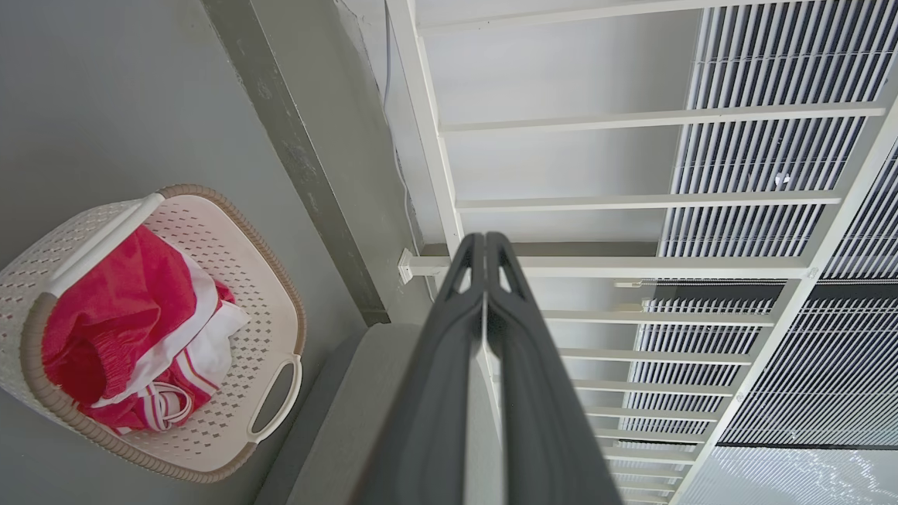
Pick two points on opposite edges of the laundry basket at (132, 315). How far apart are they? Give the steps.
Real size ≈ 29.2 cm
Edge pixels: (53, 230), (255, 447)
Apparent size = √((255 − 53)² + (447 − 230)²) = 296 px
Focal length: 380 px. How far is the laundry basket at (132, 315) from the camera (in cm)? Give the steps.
Distance = focal length × real size ÷ apparent size = 380 × 29.2 ÷ 296 = 37.5 cm
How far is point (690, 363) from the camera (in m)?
1.164
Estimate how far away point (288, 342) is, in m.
0.507
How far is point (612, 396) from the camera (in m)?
1.349
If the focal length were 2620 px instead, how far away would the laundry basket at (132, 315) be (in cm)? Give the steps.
Distance = focal length × real size ÷ apparent size = 2620 × 29.2 ÷ 296 = 258.5 cm
